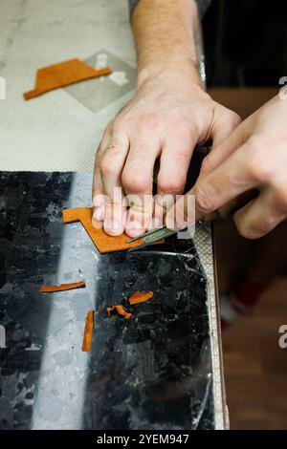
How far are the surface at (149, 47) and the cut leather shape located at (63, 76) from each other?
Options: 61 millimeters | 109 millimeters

109 millimeters

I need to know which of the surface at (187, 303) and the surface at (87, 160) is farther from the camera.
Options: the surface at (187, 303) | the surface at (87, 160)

the surface at (87, 160)

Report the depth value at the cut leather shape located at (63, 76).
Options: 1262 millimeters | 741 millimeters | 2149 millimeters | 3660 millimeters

741 millimeters

